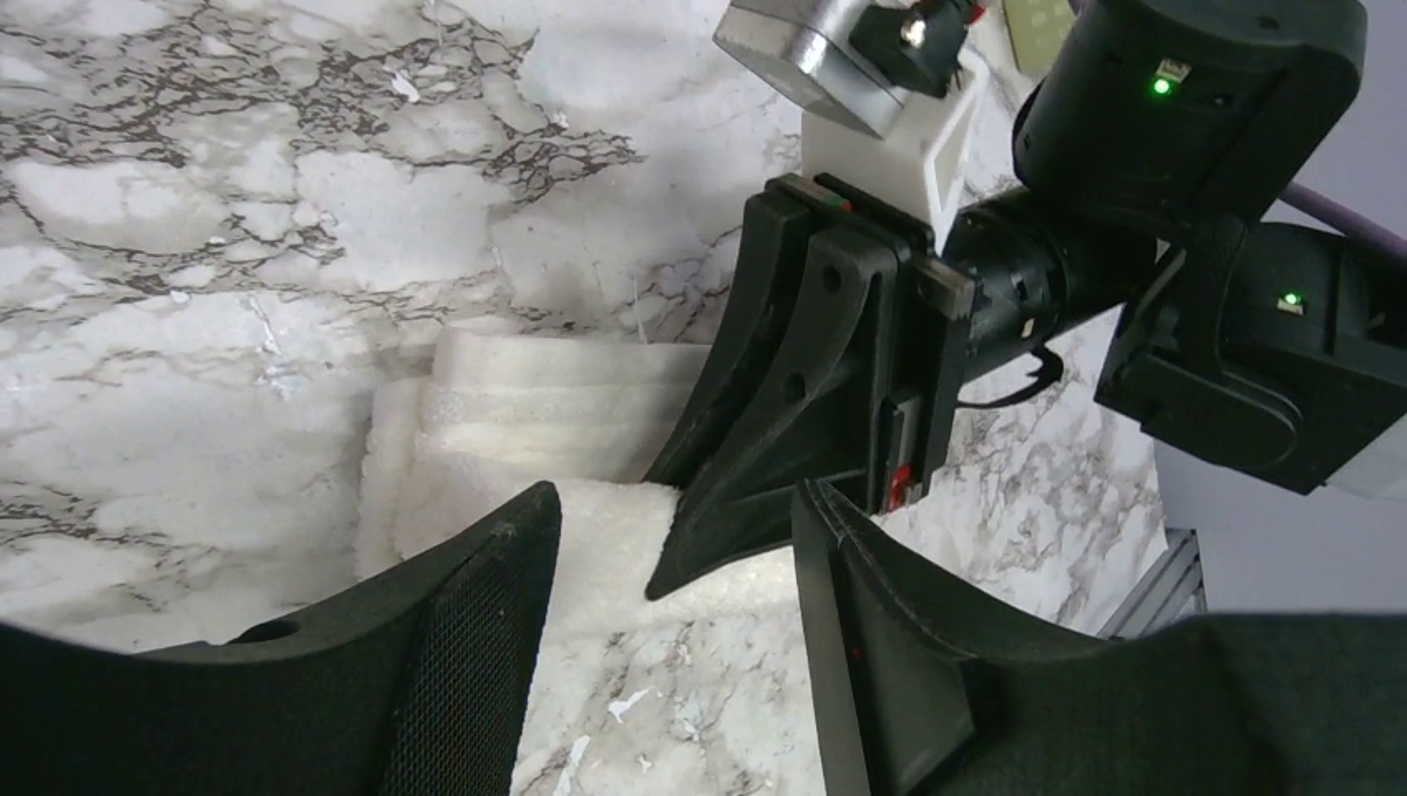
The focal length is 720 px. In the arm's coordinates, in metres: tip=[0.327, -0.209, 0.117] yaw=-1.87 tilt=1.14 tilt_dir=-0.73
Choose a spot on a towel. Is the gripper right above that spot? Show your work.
Towel: pixel (530, 410)
Spot straight below the gripper: (458, 490)
Error right in the picture ≈ 0.015 m
Error up in the picture ≈ 0.025 m
Picture right, in the arm's axes = (cos(yaw), sin(yaw)) = (cos(-1.87), sin(-1.87)) = (-0.295, -0.956)
Picture up, in the arm's axes = (-sin(yaw), cos(yaw)) = (0.956, -0.295)
Move = error right * picture right + error up * picture up = 0.015 * (-0.295, -0.956) + 0.025 * (0.956, -0.295) = (0.019, -0.022) m
Target = tip + move = (0.327, -0.209) + (0.019, -0.022) = (0.346, -0.231) m
Length of the move = sqrt(0.019^2 + (-0.022)^2) = 0.029 m
Lined up (within 0.02 m)? 0.029 >= 0.02, so no
